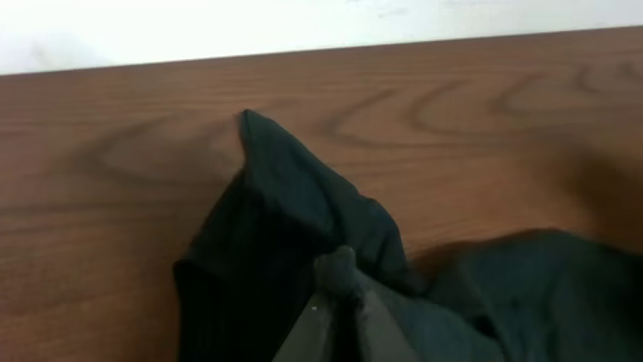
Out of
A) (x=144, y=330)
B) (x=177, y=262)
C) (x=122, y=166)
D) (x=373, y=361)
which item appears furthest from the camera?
(x=122, y=166)

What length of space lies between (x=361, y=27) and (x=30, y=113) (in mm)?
312

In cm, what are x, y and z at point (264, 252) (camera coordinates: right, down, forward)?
(-4.1, 5.2, 34.7)

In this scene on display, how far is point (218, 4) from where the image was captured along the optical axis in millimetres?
400

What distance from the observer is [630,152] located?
1.591ft

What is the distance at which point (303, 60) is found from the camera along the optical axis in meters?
0.47

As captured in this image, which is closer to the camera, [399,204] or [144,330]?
[144,330]

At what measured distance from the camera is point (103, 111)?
394mm

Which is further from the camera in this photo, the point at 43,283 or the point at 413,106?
the point at 413,106

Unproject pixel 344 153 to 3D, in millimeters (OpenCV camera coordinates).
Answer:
(21, -25, 414)

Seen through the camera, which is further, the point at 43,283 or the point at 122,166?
the point at 122,166

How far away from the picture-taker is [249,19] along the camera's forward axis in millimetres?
424

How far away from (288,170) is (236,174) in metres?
0.04

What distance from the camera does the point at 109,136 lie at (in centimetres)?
38.2

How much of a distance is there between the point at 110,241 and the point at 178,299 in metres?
0.07

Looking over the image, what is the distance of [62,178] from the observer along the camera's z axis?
0.35m

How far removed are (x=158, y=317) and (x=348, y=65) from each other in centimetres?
29.7

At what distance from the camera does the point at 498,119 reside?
474mm

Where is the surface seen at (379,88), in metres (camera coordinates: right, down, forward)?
(0.060, -0.096, 0.466)

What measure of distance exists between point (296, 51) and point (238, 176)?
0.541ft

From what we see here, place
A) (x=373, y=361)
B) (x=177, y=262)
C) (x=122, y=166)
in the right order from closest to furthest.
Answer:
(x=373, y=361) < (x=177, y=262) < (x=122, y=166)

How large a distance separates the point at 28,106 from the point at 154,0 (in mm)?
134

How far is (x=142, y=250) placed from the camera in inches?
13.27
